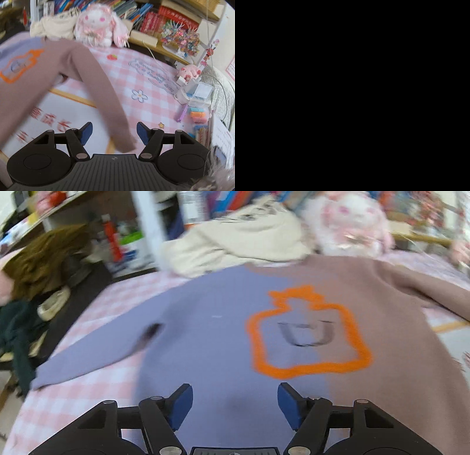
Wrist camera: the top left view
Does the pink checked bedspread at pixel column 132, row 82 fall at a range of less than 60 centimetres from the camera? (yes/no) Yes
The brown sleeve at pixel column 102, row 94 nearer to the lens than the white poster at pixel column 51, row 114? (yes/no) No
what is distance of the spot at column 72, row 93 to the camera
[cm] 23.4 centimetres
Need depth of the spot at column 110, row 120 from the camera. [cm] 21.1 centimetres
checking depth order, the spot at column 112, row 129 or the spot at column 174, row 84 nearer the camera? The spot at column 112, row 129
